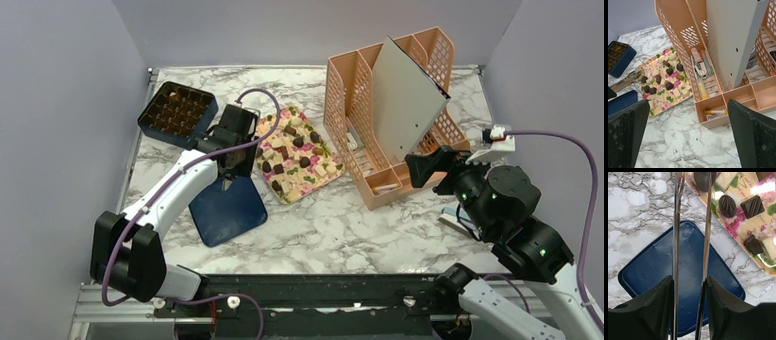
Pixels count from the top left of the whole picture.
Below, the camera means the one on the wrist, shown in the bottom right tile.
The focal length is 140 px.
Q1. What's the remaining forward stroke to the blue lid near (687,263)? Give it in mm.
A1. 83

